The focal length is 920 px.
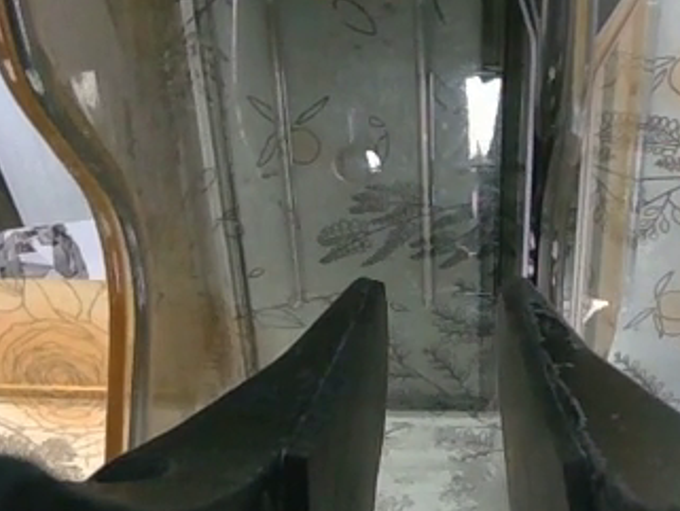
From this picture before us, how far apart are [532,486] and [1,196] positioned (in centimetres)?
16.9

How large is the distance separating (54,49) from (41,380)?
138mm

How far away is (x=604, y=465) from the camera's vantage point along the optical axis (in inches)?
2.85

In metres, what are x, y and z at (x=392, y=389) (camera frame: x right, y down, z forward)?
(0.015, 0.035, 0.246)

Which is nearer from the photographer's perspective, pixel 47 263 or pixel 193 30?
pixel 193 30

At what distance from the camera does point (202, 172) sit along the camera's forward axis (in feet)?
0.716

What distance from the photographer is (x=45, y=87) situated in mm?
144

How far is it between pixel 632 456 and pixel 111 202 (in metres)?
0.121

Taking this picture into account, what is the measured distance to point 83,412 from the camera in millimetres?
264

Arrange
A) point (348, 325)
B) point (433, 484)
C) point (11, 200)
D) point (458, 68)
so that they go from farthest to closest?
point (433, 484) → point (11, 200) → point (458, 68) → point (348, 325)

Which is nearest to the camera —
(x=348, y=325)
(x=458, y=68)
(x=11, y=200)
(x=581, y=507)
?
(x=581, y=507)

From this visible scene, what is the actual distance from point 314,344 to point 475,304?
120mm

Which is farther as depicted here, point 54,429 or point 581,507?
point 54,429

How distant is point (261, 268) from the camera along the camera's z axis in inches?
9.09

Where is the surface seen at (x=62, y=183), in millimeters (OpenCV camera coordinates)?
(-64, -17, 221)

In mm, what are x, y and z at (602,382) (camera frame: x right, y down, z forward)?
(28, 13, 96)

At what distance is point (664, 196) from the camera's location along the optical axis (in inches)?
8.10

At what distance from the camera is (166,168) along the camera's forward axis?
0.218 meters

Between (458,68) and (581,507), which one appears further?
(458,68)

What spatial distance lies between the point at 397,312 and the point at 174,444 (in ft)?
0.496

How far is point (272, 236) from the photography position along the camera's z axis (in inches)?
8.88

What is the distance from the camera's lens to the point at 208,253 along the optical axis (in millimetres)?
231

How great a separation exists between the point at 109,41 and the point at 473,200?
8.8cm
